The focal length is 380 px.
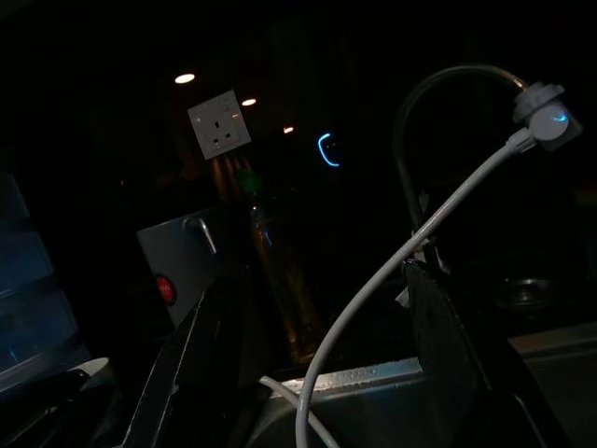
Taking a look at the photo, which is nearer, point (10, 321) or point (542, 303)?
point (542, 303)

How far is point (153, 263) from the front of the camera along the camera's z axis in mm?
491

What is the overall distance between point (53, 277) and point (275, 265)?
0.390 m

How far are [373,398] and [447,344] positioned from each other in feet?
1.417

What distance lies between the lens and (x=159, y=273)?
489 mm

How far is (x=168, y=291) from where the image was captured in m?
0.488

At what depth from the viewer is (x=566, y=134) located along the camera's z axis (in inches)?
13.23

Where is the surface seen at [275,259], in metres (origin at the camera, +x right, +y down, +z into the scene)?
(-0.032, 0.059, 0.503)

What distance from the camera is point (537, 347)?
1.370 ft

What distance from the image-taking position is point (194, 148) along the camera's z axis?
591 mm

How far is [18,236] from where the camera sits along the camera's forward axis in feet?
1.907

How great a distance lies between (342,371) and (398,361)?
0.241 feet

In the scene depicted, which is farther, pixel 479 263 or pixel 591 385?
pixel 479 263

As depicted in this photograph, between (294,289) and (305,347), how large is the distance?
0.087 m

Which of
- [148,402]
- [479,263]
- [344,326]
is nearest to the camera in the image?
[148,402]

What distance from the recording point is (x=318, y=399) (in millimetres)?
476

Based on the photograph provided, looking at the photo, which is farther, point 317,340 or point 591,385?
point 317,340

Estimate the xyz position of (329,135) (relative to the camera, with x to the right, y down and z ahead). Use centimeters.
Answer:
(4.4, -11.5, 54.5)

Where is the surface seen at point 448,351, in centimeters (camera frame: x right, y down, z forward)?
(3.1, 2.9, 7.8)

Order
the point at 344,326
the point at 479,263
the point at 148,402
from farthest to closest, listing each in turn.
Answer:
the point at 479,263
the point at 344,326
the point at 148,402

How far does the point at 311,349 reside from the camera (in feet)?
1.706

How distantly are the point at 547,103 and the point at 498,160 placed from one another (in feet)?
0.201

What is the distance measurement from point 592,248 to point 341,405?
1.175ft
